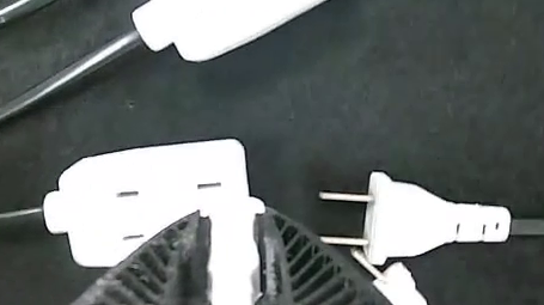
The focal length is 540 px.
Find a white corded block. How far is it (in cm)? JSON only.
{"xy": [115, 200], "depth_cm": 13.7}
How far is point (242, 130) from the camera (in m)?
0.156
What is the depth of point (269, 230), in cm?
12.5
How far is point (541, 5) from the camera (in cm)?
14.2
